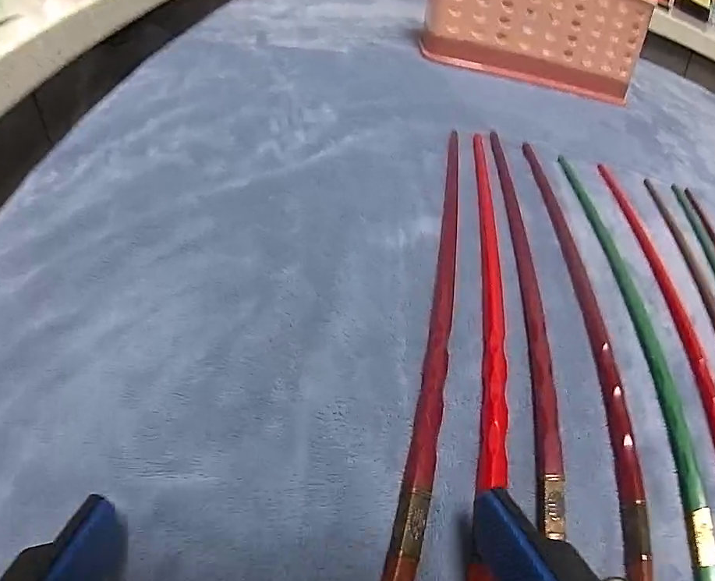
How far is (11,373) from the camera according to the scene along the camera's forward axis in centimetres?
13.9

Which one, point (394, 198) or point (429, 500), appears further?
point (394, 198)

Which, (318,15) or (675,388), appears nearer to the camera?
(675,388)

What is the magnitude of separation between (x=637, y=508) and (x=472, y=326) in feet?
0.281

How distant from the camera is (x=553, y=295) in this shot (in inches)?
7.24

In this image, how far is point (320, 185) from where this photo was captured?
0.217 meters

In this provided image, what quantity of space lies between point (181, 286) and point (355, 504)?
0.333ft

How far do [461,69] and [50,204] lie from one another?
30.4 cm

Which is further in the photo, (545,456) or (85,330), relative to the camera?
(85,330)

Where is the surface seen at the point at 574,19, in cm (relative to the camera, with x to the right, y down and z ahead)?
(17.4, -21.6, 30.5)

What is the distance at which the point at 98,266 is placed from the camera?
0.176 m

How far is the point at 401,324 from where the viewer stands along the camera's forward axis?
16.6cm

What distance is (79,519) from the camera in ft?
0.286

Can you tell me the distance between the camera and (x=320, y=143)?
9.58 inches

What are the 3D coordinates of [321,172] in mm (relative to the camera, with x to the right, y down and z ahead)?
(-16, -56, 225)

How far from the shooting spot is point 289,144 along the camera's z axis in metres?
0.241

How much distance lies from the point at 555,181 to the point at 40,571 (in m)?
0.271

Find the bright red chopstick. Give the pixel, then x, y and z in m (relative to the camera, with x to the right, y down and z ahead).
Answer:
[491, 359], at (0.045, 0.022, 0.156)
